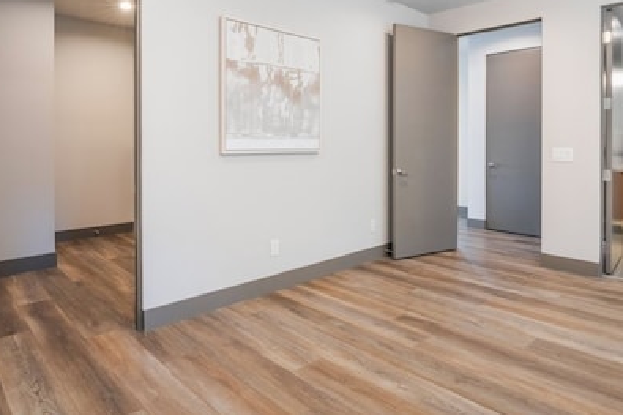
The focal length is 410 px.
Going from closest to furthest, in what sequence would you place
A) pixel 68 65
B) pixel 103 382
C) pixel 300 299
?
1. pixel 103 382
2. pixel 300 299
3. pixel 68 65

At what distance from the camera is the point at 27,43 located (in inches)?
147

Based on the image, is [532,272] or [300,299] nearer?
[300,299]

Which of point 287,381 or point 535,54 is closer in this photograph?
point 287,381

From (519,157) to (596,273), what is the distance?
2.11m

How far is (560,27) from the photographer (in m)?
3.81

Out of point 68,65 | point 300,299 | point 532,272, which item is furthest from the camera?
point 68,65

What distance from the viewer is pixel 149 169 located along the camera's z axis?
2644 millimetres

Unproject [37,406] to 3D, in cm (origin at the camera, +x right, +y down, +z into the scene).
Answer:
(-124, 88, 195)

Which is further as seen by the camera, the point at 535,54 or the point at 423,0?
the point at 535,54

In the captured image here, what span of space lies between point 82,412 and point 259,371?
0.81 metres

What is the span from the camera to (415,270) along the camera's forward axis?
4.04 meters

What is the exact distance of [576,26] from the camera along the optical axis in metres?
3.72

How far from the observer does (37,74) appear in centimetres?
380

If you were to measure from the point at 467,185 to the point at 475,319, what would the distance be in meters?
3.98

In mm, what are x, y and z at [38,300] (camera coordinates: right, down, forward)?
(-2089, 694, 3237)

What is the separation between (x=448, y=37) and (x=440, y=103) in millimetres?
746

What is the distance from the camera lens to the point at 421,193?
14.7 ft

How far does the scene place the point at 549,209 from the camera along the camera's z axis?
4098mm

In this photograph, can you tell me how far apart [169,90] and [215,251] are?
1178 millimetres

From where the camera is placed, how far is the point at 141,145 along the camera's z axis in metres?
2.58

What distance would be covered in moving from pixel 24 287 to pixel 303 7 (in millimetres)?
3341

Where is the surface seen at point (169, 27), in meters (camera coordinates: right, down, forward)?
(-0.95, -1.21, 2.65)
